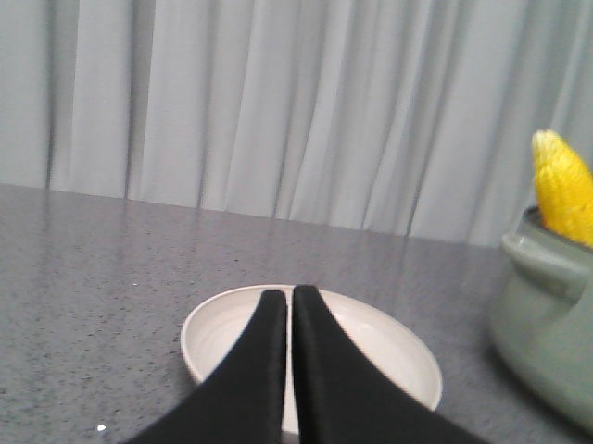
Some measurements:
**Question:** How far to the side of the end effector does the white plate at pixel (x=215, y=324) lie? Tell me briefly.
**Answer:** About 5.5 cm left.

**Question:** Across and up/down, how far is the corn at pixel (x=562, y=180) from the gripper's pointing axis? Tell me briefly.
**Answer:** Shift 23.1 cm right and 5.1 cm down.

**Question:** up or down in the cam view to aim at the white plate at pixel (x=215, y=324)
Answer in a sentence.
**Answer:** Go down to aim at the white plate at pixel (x=215, y=324).

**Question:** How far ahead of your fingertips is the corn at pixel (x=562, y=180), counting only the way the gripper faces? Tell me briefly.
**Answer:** That'd be 25.5 cm.

